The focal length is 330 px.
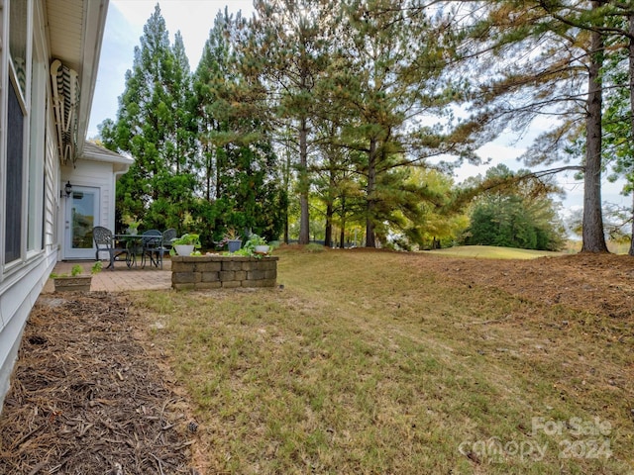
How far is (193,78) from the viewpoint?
12.3 metres

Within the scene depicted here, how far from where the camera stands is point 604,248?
671 cm

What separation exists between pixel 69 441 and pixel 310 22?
1214 cm

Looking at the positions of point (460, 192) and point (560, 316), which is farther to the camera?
point (460, 192)

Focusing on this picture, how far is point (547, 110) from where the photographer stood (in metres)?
7.12

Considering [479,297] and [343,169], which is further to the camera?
[343,169]

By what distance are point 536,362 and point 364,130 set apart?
7596mm

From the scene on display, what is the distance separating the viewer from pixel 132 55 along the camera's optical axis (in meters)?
11.8

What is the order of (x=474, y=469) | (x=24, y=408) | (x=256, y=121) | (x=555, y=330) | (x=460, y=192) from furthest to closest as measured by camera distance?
(x=256, y=121) > (x=460, y=192) > (x=555, y=330) > (x=474, y=469) > (x=24, y=408)

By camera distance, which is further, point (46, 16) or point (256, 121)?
point (256, 121)

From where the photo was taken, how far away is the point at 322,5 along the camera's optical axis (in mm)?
10859

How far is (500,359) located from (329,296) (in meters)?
2.77

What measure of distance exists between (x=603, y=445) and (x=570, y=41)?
24.8 feet

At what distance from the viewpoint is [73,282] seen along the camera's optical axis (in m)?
3.90

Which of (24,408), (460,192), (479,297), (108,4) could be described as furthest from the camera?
(460,192)

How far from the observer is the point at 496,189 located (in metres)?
7.50

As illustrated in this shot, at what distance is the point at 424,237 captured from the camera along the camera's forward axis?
12.7 m

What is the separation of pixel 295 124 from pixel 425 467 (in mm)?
12809

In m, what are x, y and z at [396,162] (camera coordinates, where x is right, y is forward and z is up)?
(2.88, 12.05, 2.70)

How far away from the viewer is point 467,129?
7.57 metres

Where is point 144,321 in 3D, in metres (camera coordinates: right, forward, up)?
(-1.65, 3.18, -0.80)

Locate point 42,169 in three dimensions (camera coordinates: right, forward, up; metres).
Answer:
(-2.63, 3.19, 0.65)

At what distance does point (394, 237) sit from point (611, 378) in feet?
41.5
